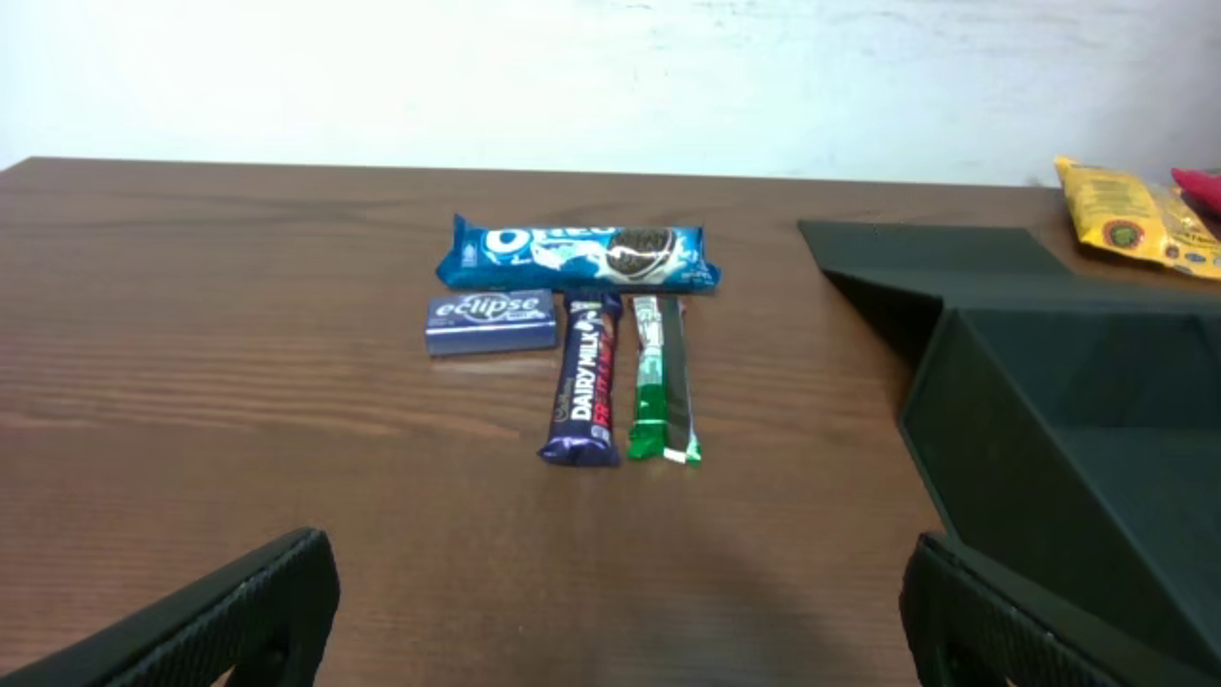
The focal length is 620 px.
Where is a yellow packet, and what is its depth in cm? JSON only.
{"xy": [1134, 218], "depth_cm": 49.2}
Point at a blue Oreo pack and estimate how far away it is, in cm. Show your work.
Location: (565, 258)
Edges: (450, 252), (711, 264)
Size in the image = sqrt((711 - 450)^2 + (264 - 252)^2) = 261 px
Real size: about 17.6 cm
Distance = focal length * real size / size in the image = 620 * 17.6 / 261 = 41.8 cm
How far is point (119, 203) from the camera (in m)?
0.535
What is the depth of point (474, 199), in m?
0.558
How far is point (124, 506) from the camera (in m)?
0.290
